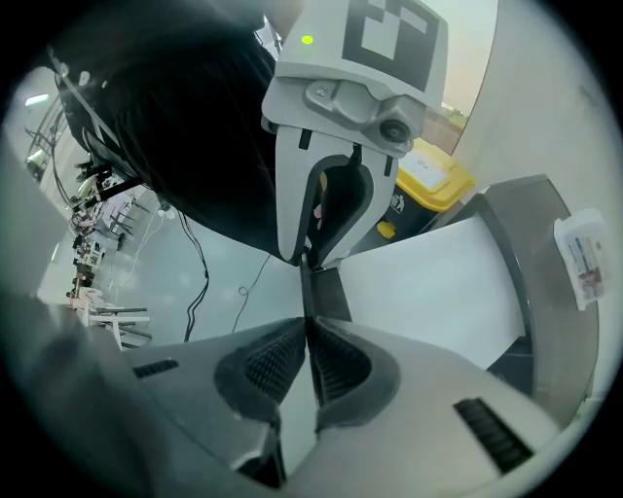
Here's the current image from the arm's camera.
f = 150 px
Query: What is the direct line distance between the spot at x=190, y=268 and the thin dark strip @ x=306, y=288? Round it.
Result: The direct distance between the spot at x=190, y=268 and the thin dark strip @ x=306, y=288 works out to 150cm.
